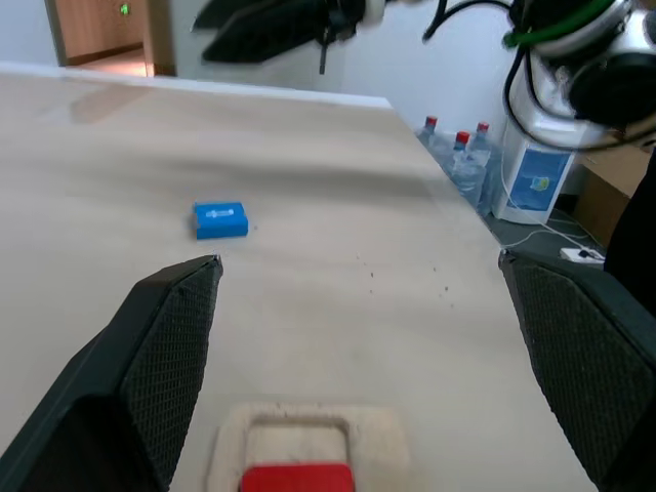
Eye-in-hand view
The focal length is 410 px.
* **camera-to-surface at x=355, y=318 distance (centimetres):** 19
* **camera-to-surface at x=409, y=353 distance (centimetres):** 18
* **the surface at x=4, y=131 depth beyond the surface at x=558, y=276 (centimetres):** 28
* **dist the surface at x=116, y=121 to the surface at x=606, y=57 (centimetres):** 44
* **the surface at x=606, y=57 camera distance (centimetres):** 27
